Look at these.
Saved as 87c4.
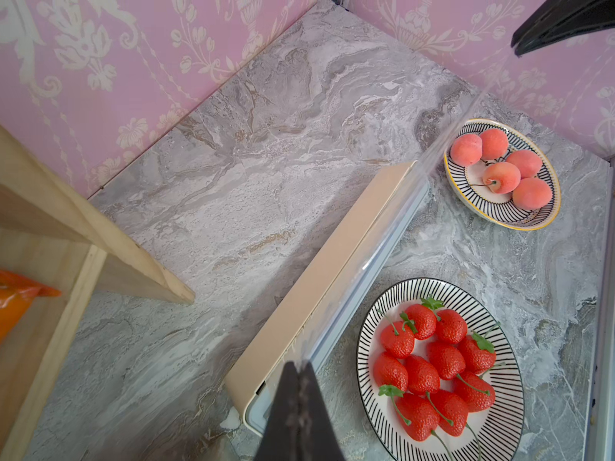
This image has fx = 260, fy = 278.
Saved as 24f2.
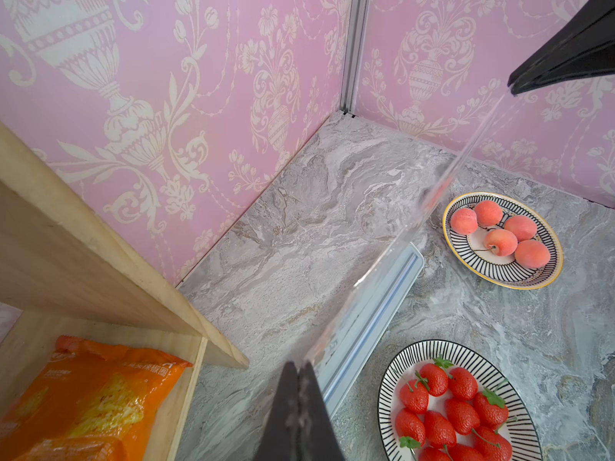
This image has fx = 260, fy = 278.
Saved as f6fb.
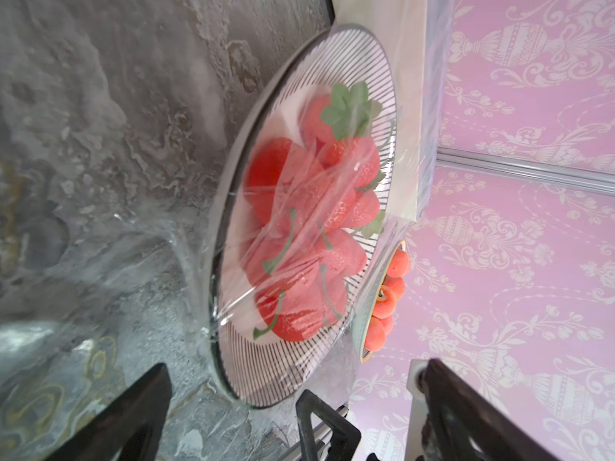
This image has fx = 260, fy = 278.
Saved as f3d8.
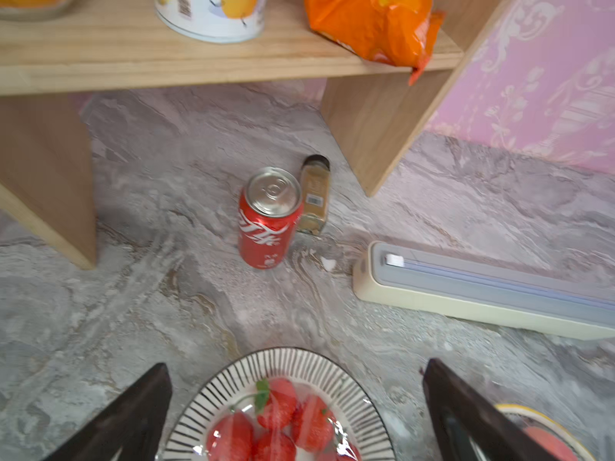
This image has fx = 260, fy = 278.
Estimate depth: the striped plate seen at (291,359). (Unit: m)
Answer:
Approx. 0.254m.
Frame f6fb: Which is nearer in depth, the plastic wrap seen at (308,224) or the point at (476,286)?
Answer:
The plastic wrap seen at (308,224).
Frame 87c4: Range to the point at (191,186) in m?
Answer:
Approx. 0.378m.
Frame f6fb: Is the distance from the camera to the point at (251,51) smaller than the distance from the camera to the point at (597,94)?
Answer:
Yes.
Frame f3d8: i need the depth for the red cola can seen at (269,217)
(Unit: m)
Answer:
Approx. 0.233m.
